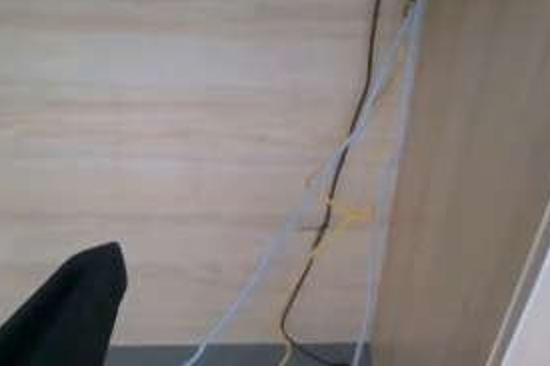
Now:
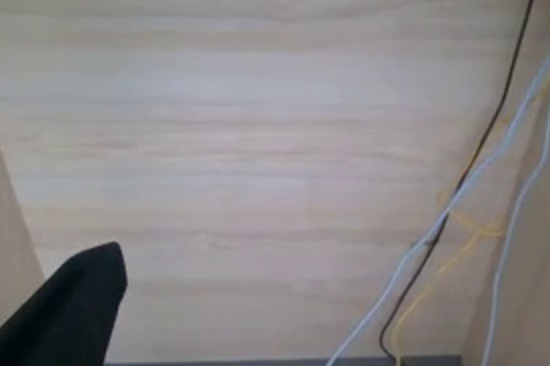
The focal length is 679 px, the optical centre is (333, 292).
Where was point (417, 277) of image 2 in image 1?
[312, 262]
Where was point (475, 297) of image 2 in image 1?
[374, 283]
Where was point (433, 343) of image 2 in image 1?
[339, 330]
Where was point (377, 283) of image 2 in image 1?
[272, 267]
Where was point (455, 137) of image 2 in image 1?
[327, 120]
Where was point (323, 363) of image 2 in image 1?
[228, 348]
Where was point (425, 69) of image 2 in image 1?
[285, 50]
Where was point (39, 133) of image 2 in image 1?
out of view
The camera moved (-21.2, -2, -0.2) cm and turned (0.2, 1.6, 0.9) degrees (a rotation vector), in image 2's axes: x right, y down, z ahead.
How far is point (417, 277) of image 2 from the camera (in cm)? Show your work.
In image 1: (312, 262)
Lens distortion: small
Corrected for the turn = (312, 262) rotated by (-0.2, -1.6, -0.9) degrees = (293, 265)
Parallax in x = 293 − 417 = -124 px
Pixels from centre = 293 − 333 = -40 px
Depth = (focal length × move right − pixels from centre × move ahead) ÷ parallax = (679 × (-21.2) − (-40) × (-0.2)) ÷ (-124) = (-14394.8 − 8) ÷ (-124) = -14402.8 ÷ (-124) = 116.2 cm
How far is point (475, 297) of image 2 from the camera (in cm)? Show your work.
In image 1: (374, 283)
Lens distortion: small
Corrected for the turn = (374, 283) rotated by (-0.2, -1.6, -0.9) degrees = (355, 285)
Parallax in x = 355 − 475 = -120 px
Pixels from centre = 355 − 333 = 22 px
Depth = (focal length × move right − pixels from centre × move ahead) ÷ parallax = (679 × (-21.2) − 22 × (-0.2)) ÷ (-120) = (-14394.8 − (-4.4)) ÷ (-120) = -14390.4 ÷ (-120) = 119.9 cm
